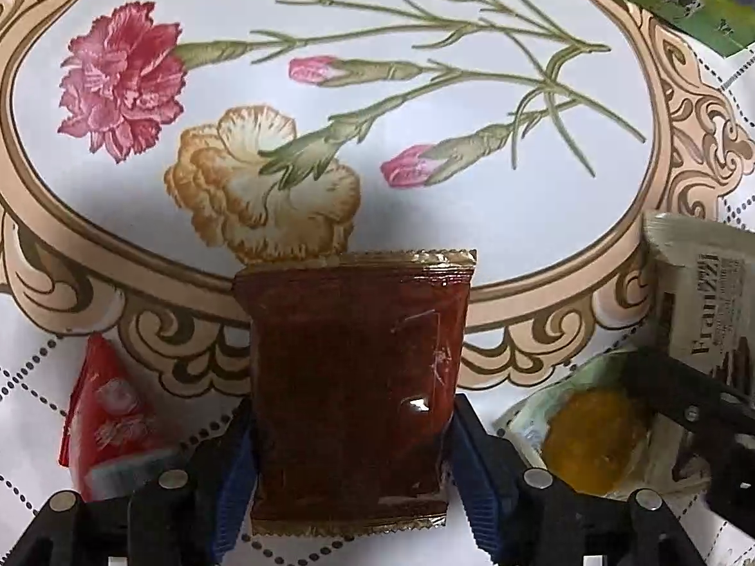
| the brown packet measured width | 2.1 inches |
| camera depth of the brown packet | 3.8 inches |
